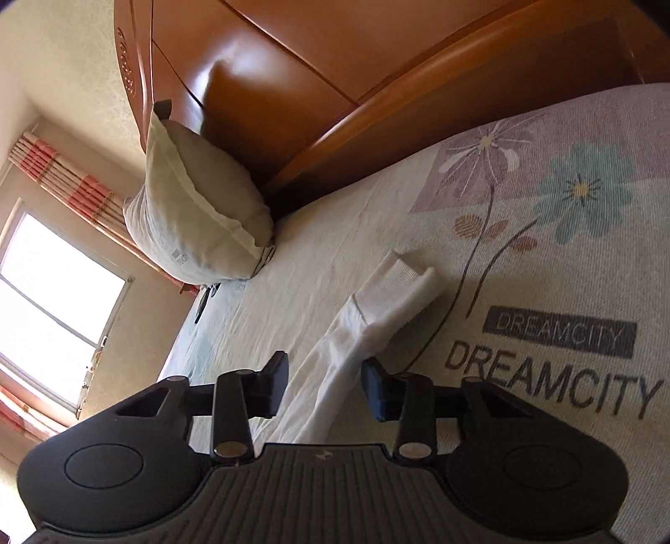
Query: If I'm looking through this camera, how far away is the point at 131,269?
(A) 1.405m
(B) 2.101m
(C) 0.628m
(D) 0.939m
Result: (B)
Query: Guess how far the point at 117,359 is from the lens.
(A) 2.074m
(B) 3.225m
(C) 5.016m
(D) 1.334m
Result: (A)
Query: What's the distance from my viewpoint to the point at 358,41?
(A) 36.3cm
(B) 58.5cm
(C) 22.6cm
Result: (C)
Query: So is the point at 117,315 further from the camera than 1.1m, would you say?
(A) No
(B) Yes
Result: (B)
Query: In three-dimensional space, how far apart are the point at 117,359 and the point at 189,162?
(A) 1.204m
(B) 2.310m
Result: (B)
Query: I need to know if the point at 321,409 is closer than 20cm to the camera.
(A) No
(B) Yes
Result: (B)
